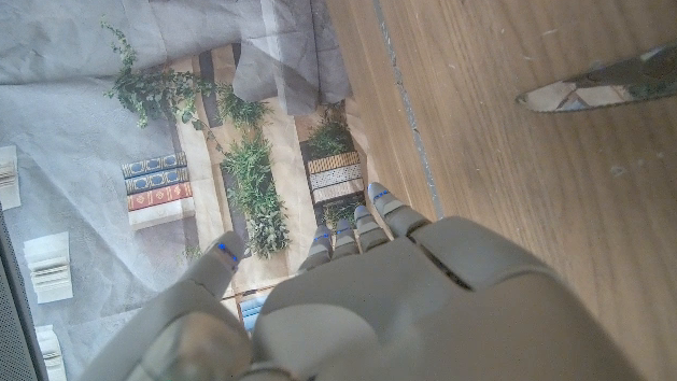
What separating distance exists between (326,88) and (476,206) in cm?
44.6

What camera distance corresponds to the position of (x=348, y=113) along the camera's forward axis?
56.7 centimetres

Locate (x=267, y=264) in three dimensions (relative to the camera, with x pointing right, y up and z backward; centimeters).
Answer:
(-15.7, -14.9, -52.3)

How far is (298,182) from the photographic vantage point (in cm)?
54.1

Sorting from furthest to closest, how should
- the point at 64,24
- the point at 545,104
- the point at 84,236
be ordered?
1. the point at 64,24
2. the point at 84,236
3. the point at 545,104

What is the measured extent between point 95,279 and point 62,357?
6.36 inches

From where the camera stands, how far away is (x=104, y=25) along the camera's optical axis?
558 millimetres

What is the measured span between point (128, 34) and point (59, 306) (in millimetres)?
573

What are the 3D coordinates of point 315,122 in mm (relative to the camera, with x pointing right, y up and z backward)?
(-52, 141, -546)

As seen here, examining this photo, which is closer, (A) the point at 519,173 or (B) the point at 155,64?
(A) the point at 519,173

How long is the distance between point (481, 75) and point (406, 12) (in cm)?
12.2

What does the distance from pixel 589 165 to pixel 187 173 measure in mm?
613

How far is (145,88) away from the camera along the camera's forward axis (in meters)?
0.523

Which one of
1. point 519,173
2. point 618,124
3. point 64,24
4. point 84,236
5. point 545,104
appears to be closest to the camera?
point 618,124

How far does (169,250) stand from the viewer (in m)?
0.512

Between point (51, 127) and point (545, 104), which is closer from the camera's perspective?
point (545, 104)

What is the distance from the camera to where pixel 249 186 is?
0.537 meters

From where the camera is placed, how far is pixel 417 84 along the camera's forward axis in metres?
0.269

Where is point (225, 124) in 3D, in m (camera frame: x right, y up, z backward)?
(-0.251, 0.135, -0.531)

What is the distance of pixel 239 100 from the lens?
533mm

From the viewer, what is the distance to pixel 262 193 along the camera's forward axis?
1.766 feet

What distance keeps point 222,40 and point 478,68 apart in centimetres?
61.1

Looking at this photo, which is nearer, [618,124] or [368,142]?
[618,124]
